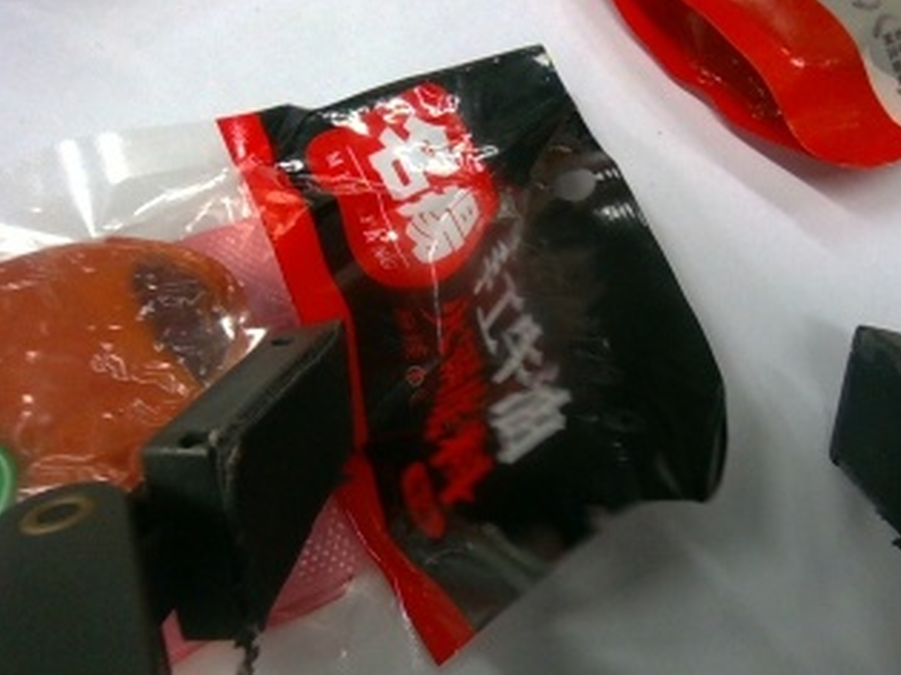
Test: the red-and-black snack packet at x=453, y=218 width greater than 0.02 m?
Yes
